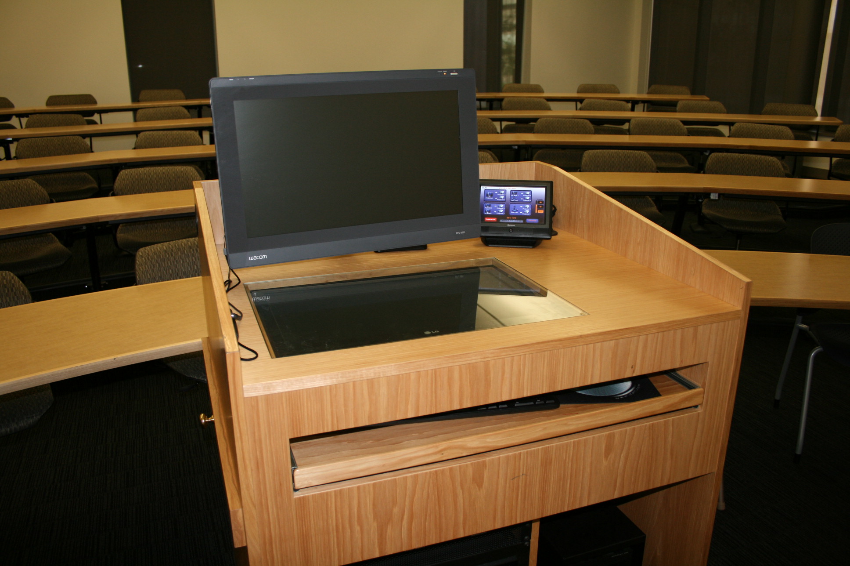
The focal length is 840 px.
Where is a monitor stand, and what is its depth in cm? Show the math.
Position in the image: (510, 242)
Opposite edges: (481, 240), (539, 242)
Size in pixels = √((539 − 481)² + (242 − 240)²) = 58 px
True size ≈ 12.8 cm
Depth = focal length × true size ÷ size in pixels = 840 × 12.8 ÷ 58 = 185.4 cm
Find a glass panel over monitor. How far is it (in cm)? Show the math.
Position in the image: (397, 306)
Opposite edges: (257, 317), (581, 309)
Size in pixels = √((581 − 257)² + (317 − 309)²) = 324 px
True size ≈ 58.6 cm
Depth = focal length × true size ÷ size in pixels = 840 × 58.6 ÷ 324 = 151.9 cm
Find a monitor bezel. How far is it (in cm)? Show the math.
Position in the image: (340, 235)
Opposite edges: (220, 176), (475, 153)
Size in pixels = √((475 − 220)² + (176 − 153)²) = 256 px
True size ≈ 47.9 cm
Depth = focal length × true size ÷ size in pixels = 840 × 47.9 ÷ 256 = 157.2 cm
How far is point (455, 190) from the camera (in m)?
1.685
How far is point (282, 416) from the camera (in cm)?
125.6
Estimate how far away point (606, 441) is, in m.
1.481
